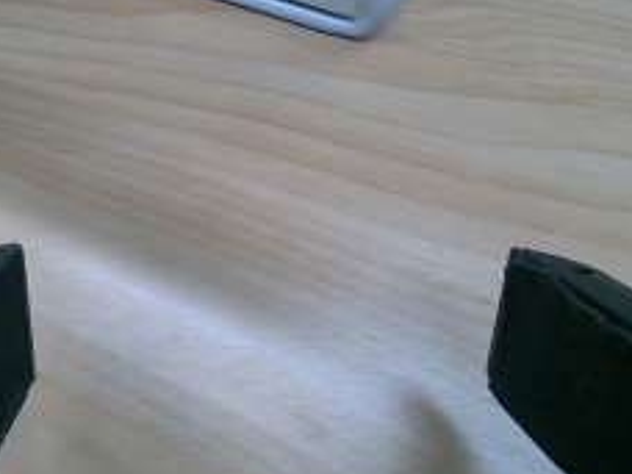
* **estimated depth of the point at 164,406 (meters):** 0.11
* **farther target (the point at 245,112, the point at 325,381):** point at 245,112
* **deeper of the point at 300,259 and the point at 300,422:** point at 300,259
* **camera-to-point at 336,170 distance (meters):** 0.15
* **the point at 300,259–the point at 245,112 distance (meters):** 0.05
